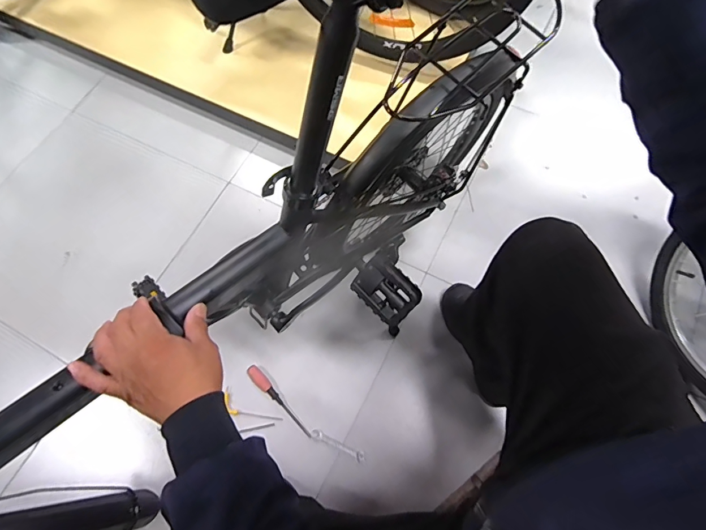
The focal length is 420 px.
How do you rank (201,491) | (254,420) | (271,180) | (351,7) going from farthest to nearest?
(254,420) → (271,180) → (201,491) → (351,7)

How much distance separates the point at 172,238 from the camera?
1.10 meters

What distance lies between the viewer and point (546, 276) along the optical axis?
541 millimetres

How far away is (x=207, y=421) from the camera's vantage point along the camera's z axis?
0.39 metres

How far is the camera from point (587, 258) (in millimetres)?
543

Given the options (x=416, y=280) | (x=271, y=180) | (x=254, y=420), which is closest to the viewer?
(x=271, y=180)

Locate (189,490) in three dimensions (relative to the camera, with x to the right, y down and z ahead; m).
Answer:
(-0.135, 0.187, 0.341)

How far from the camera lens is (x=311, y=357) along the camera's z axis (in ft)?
3.13

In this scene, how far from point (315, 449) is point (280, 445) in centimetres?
7.4

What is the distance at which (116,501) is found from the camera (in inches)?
22.43

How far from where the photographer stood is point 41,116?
3.913ft

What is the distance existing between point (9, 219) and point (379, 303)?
40.31 inches

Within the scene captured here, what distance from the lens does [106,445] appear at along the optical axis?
1.03 metres

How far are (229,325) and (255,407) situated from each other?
18.8cm

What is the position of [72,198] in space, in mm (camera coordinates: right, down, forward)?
(-745, -177, 1089)

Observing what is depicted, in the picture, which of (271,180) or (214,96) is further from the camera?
(214,96)

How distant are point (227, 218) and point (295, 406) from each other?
489 millimetres

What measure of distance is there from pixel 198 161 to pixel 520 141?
88.8cm

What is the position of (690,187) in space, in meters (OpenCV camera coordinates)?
(0.246, -0.057, 0.309)

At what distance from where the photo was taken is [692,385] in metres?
0.89

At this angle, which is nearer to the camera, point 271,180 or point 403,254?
point 271,180

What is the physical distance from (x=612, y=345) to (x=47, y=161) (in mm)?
1376

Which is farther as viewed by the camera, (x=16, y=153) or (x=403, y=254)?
(x=16, y=153)
